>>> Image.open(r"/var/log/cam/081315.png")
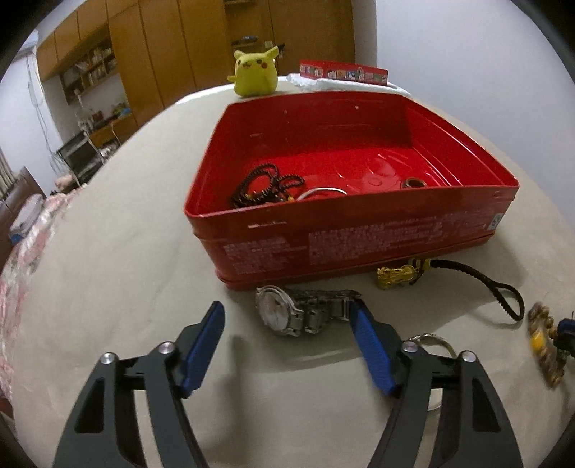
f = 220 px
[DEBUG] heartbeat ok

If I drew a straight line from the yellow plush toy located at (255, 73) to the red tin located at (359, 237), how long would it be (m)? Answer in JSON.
{"answer_m": 0.580}
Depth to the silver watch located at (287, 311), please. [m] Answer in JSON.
{"answer_m": 0.113}
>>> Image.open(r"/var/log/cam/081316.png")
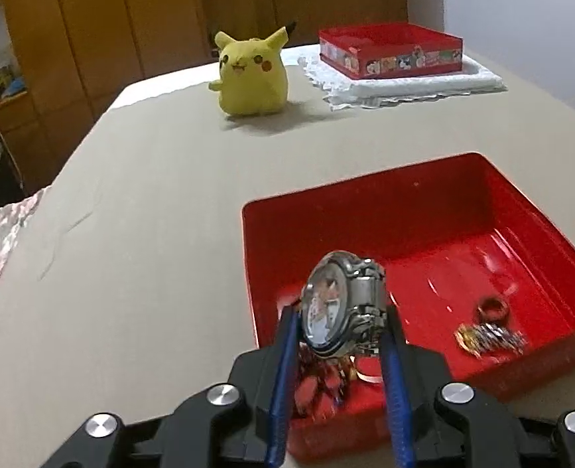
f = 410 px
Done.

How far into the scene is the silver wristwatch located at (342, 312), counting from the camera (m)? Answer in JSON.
{"answer_m": 0.104}
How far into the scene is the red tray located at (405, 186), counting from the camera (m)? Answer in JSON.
{"answer_m": 0.394}
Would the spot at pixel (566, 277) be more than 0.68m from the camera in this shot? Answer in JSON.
{"answer": false}
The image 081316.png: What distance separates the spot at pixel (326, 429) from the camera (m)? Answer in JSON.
{"answer_m": 0.215}
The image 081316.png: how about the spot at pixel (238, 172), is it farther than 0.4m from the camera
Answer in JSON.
{"answer": true}
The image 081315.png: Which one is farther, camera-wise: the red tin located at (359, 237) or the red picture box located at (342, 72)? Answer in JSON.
{"answer": "red picture box"}
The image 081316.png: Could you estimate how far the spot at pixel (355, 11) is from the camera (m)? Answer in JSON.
{"answer_m": 2.450}
